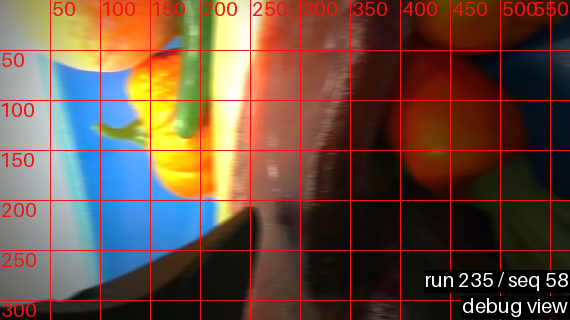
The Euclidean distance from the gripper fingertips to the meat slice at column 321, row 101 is five centimetres.
